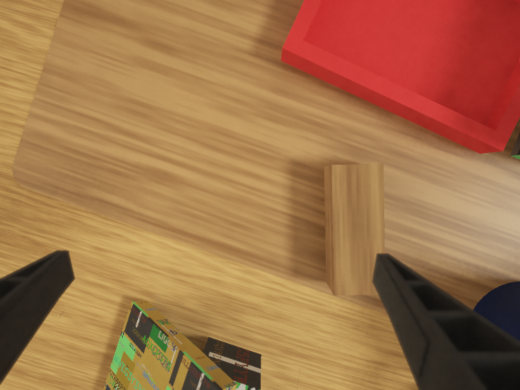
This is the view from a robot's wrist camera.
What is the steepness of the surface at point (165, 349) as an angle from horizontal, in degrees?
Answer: 41°.
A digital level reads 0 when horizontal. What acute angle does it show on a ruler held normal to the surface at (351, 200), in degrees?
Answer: 90°.
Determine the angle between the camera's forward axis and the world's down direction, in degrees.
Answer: 3°.
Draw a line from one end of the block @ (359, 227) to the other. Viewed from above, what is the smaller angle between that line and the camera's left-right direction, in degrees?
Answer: 88°.
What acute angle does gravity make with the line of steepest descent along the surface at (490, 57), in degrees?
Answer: 90°.
